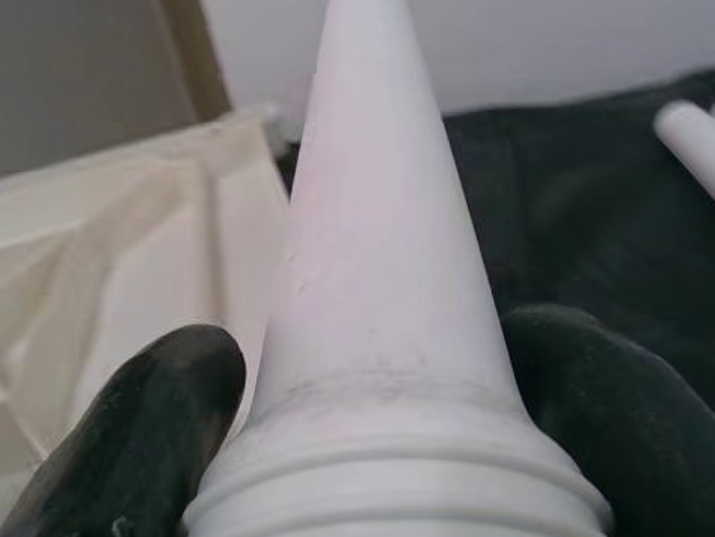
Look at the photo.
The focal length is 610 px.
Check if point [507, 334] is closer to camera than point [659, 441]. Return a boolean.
false
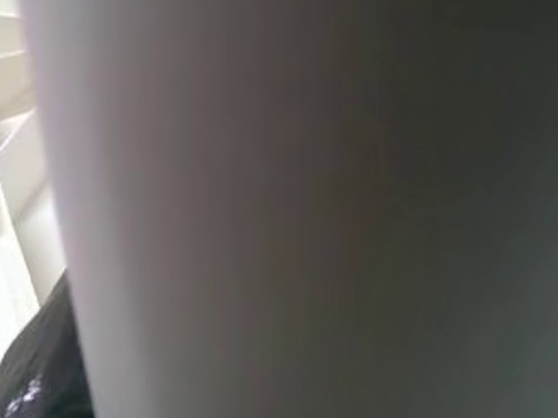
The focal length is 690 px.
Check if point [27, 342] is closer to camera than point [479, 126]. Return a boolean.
false
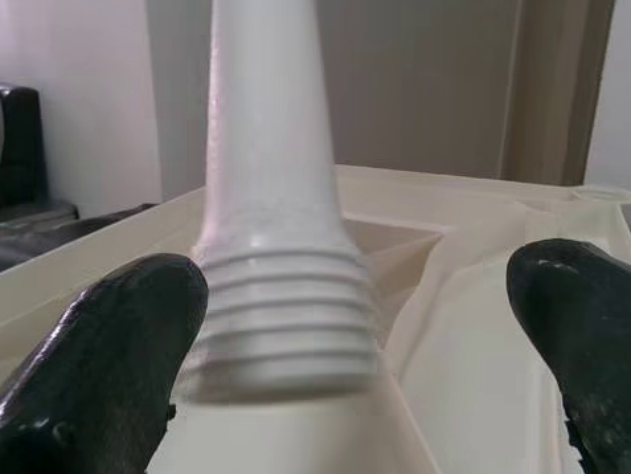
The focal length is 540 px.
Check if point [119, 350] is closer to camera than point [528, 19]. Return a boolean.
true
